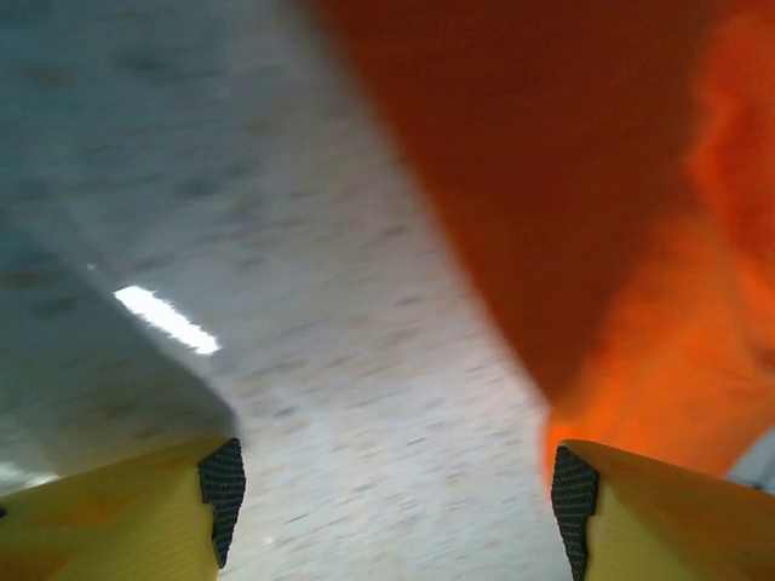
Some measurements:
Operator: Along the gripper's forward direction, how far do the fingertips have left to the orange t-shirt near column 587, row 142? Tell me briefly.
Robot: That'd be 3.0 centimetres.
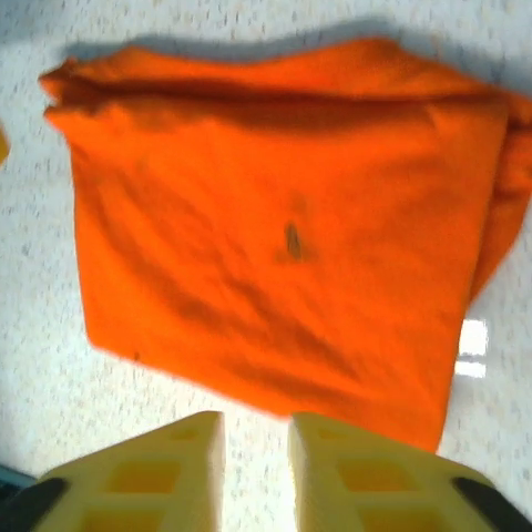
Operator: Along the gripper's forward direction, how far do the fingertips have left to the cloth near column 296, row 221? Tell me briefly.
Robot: That'd be 13.6 centimetres.
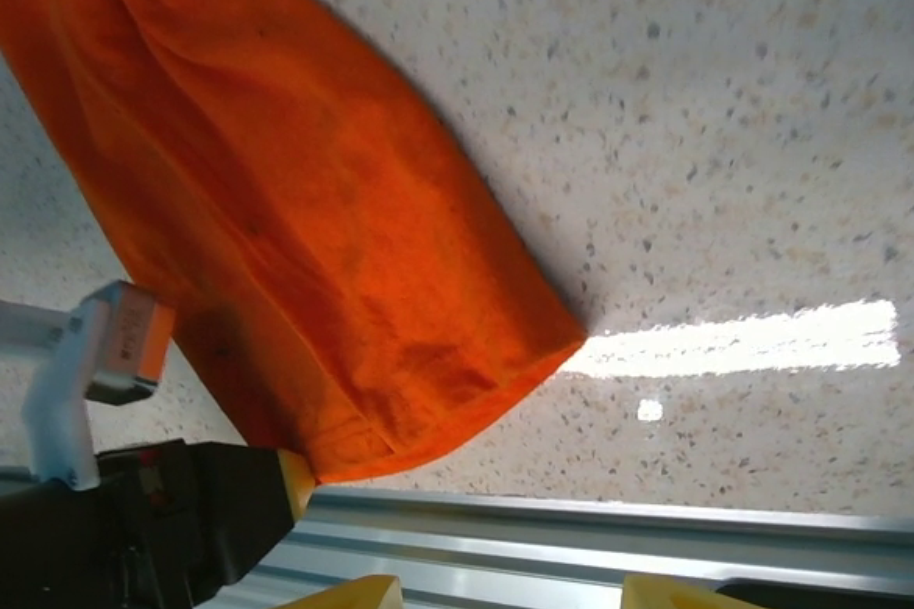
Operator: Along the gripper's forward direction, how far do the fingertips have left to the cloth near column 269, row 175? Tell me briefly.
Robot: That'd be 17.2 centimetres.
